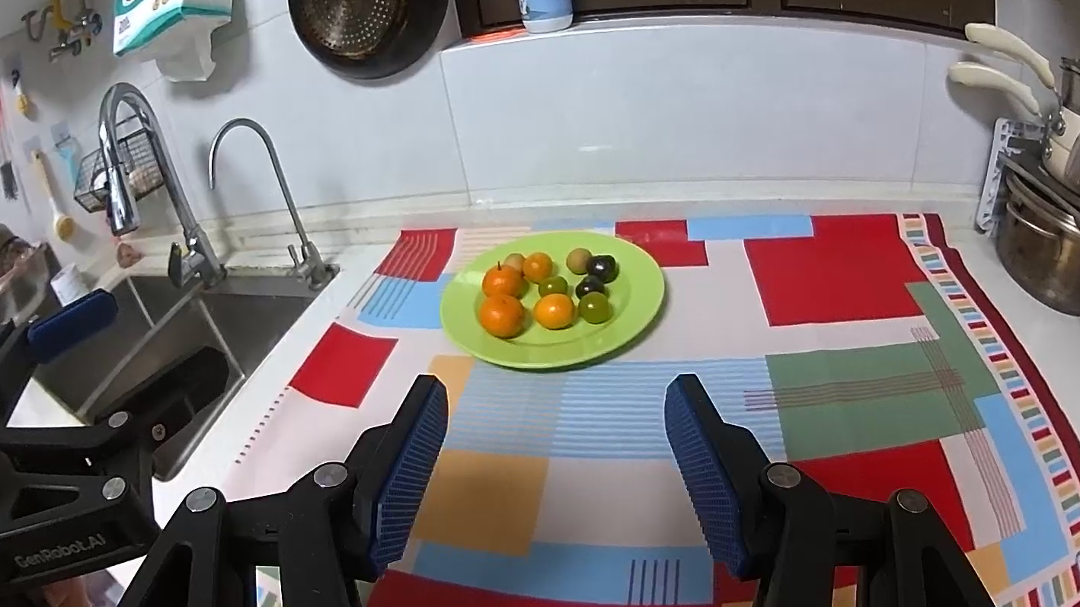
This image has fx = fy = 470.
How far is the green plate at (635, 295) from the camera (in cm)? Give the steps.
Physical size: about 21.7 cm
Edge pixels: (440, 316), (664, 284)
Size in the image = sqrt((664 - 440)^2 + (316 - 284)^2) = 226 px
Depth = focal length * physical size / size in the image = 470 * 21.7 / 226 = 45.1 cm
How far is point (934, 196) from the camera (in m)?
0.46
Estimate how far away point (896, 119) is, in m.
0.44
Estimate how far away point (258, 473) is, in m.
0.30
